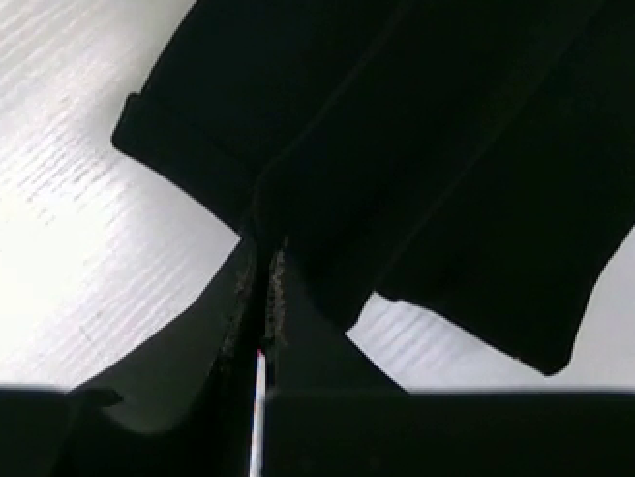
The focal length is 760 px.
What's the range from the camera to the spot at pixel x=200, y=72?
Its depth is about 25.5 cm.
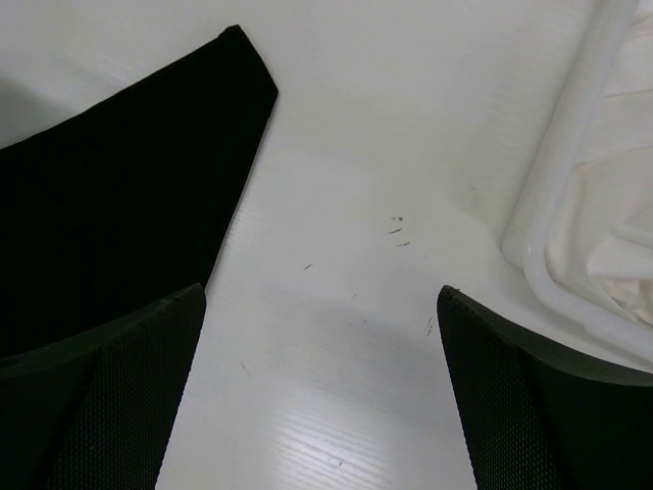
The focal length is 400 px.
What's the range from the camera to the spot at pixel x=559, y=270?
Its depth is about 29.9 cm.
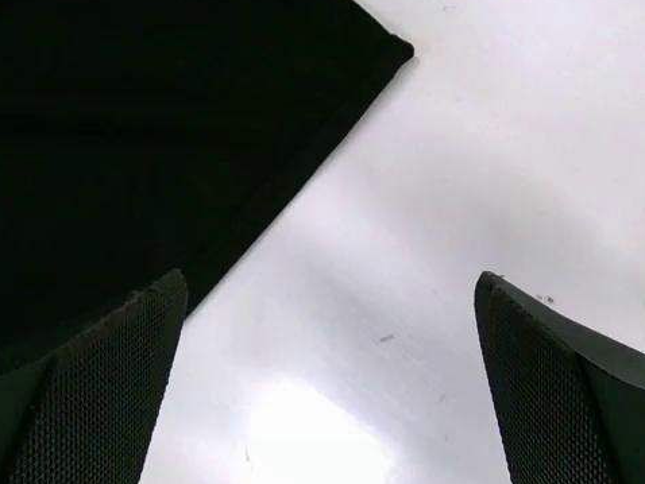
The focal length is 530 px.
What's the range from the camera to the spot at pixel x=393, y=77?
Its depth is about 25.0 cm.
